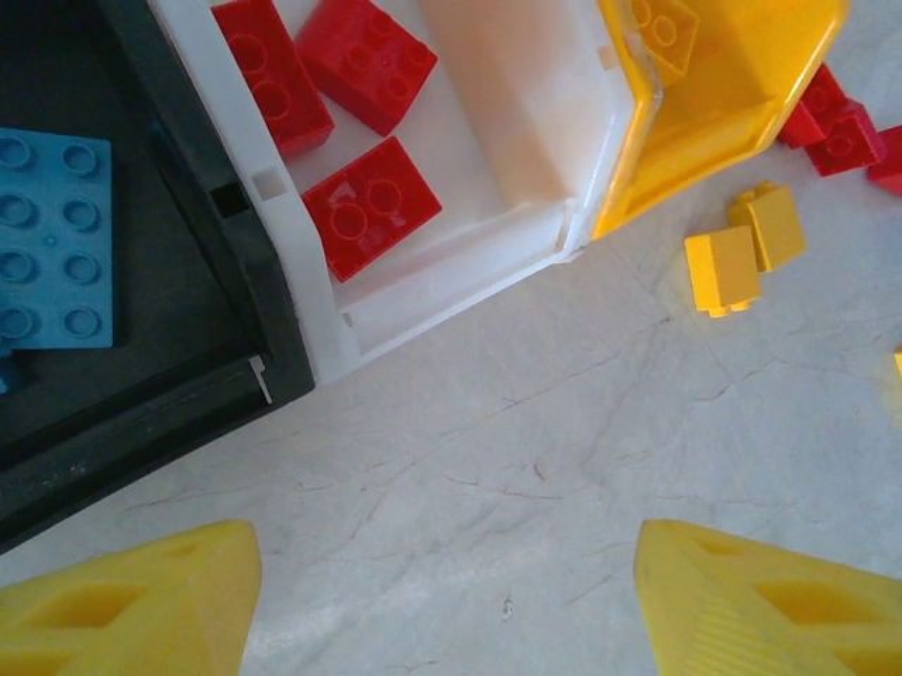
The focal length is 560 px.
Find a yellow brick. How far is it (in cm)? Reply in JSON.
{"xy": [722, 257], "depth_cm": 27.4}
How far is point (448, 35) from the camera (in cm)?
22.0
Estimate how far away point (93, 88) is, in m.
0.182
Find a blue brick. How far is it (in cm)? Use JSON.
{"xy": [54, 176], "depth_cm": 16.2}
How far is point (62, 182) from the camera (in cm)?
16.3
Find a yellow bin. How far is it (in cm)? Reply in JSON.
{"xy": [734, 62], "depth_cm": 25.1}
